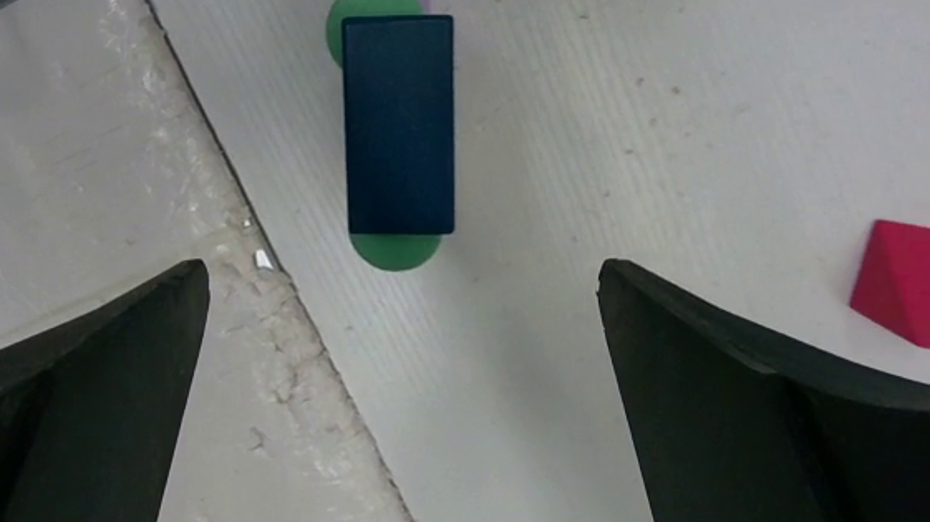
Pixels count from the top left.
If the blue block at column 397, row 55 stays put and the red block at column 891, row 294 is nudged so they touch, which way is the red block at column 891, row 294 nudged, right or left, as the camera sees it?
Left
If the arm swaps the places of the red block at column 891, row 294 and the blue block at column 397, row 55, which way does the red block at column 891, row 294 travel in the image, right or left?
Left
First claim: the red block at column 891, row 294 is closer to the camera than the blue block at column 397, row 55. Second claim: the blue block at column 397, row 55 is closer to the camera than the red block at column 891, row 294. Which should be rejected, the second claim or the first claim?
The first claim
